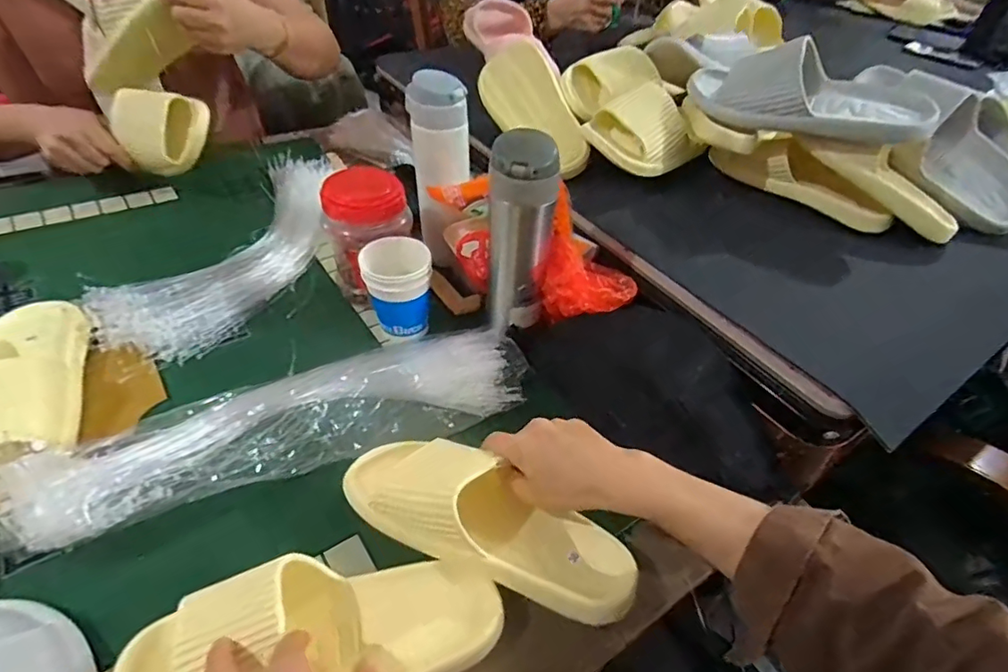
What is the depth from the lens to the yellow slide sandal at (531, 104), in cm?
74.6
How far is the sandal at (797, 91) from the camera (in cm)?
63.9
